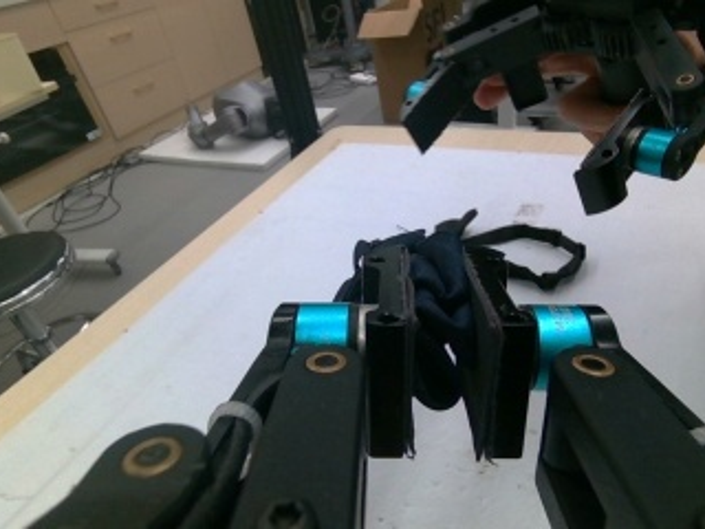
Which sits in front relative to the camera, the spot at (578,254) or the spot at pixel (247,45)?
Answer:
the spot at (578,254)
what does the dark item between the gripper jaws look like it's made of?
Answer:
Dark navy fabric
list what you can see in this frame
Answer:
Two black robot grippers with teal parts, a dark cloth item with a strap, a white-topped table, a round stool, a cardboard box, drawers, cables and part of a hand.
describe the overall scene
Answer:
A black gripper has its jaws on either side of a bunched-up dark cloth item over a white table with a light wood edge. A second gripper is at the upper right with a person's hand by it. Behind the table is a lab-like room with drawers, a stool, a cardboard box and cables on a grey floor.
